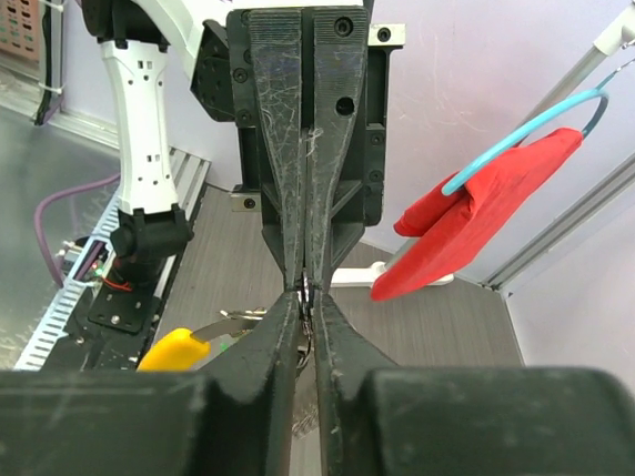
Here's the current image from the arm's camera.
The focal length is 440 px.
[request] distance camera the spot at pixel (472,317)
(in centimeters) Reply in plain English.
[reply] Maybe 91.3 centimeters.
[request] distance camera the spot at pixel (11,3)
(in centimeters) Reply in plain English.
[reply] Maybe 72.5 centimeters.
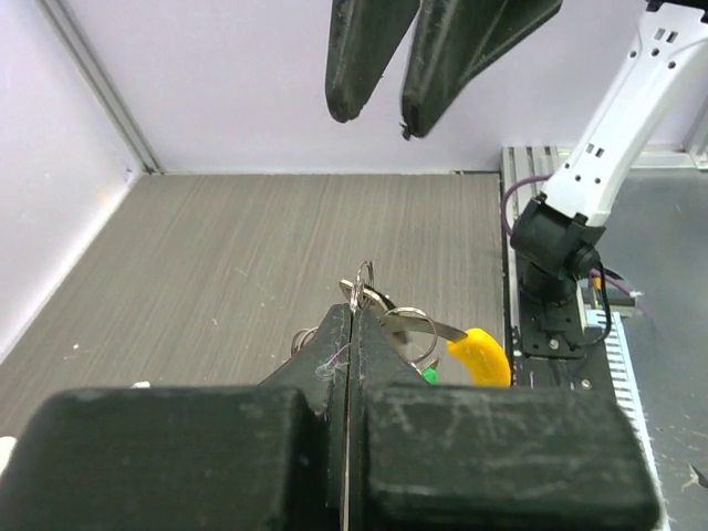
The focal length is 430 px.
[request] distance camera the spot at pixel (489,127)
(in centimeters) Reply in plain English.
[reply] Maybe 73.1 centimeters.
[request] distance camera the spot at pixel (570,50)
(in centimeters) Reply in plain English.
[reply] Maybe 61.7 centimeters.
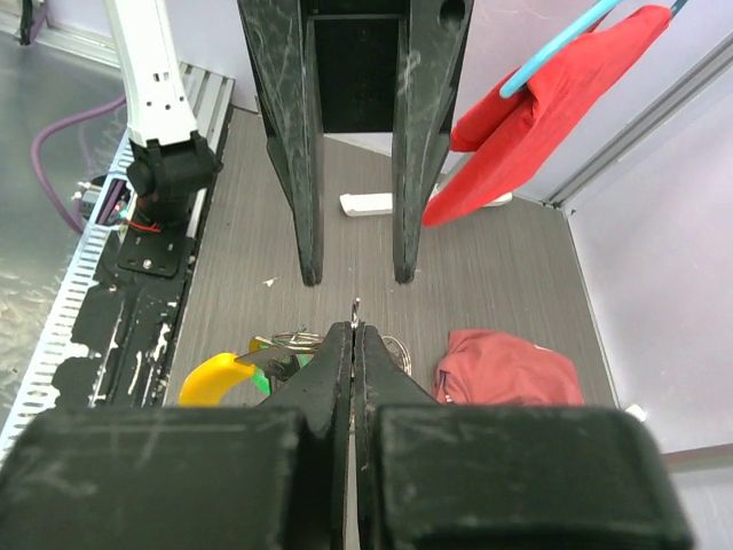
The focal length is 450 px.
[request] distance camera the spot at pixel (490,163)
(in centimeters) Reply in plain English.
[reply] Maybe 49.1 centimeters.
[request] distance camera the spot at pixel (409,169)
(in centimeters) Reply in plain English.
[reply] Maybe 13.5 centimeters.
